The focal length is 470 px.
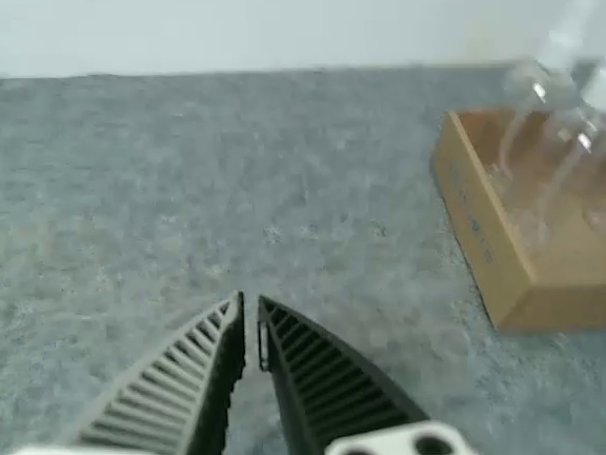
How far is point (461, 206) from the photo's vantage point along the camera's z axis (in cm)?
34.6

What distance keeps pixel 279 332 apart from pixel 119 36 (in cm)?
44.0

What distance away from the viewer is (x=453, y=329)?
0.296 metres

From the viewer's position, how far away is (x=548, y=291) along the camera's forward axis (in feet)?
0.848

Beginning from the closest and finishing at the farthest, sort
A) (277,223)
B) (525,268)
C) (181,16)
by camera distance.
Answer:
(525,268), (277,223), (181,16)

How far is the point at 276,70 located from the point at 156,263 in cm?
27.4

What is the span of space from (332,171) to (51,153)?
0.234m

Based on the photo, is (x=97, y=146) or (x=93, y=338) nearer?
(x=93, y=338)

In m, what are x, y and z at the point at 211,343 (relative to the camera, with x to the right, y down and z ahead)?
(-0.020, 0.026, 0.105)

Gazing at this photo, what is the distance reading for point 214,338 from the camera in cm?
10.7

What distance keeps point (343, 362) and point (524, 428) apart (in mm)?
205

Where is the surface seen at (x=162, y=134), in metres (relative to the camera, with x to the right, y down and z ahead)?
(-0.123, -0.082, 0.414)

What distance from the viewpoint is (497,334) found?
0.295m

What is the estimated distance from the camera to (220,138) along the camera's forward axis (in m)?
0.415

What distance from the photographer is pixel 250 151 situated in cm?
40.5

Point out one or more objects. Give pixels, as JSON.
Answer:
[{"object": "clear capped bottles", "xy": [549, 127]}]

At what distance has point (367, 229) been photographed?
13.77 inches

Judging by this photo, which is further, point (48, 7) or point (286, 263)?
point (48, 7)
